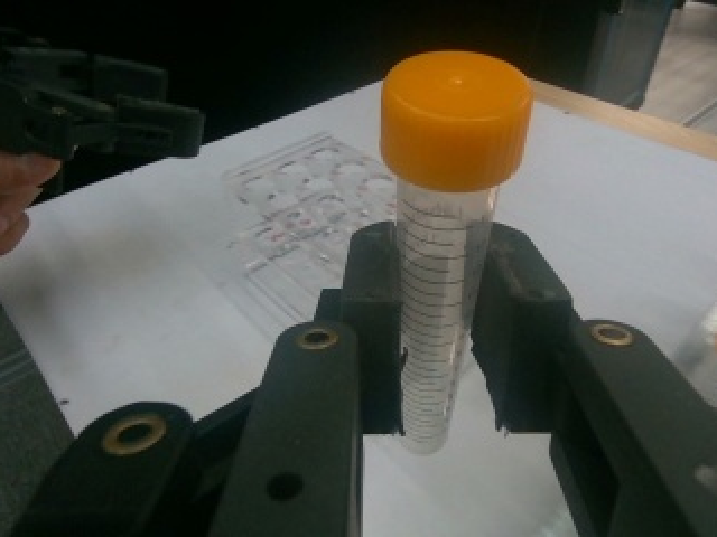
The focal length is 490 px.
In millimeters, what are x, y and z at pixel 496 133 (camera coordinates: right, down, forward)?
(17, -17, 60)

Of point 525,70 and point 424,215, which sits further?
point 525,70

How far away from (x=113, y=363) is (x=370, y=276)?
0.248 m

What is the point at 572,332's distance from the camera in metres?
0.072

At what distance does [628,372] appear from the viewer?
0.061 meters

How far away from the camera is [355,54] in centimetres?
108.6

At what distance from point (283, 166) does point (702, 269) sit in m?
0.281

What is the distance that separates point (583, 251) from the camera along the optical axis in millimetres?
326

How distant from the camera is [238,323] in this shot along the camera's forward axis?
0.298m

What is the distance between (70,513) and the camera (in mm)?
49

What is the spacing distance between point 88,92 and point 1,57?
1.81 inches

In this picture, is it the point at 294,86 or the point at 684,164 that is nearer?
the point at 684,164

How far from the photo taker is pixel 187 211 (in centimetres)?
39.0

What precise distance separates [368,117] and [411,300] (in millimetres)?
444

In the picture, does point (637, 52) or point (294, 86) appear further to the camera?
point (637, 52)

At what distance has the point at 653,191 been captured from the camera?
376 millimetres

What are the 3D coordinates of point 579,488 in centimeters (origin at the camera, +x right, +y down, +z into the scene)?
(3.2, 3.2, 6.8)

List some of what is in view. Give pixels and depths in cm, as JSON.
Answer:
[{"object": "orange cap", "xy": [455, 124], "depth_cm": 5.8}]
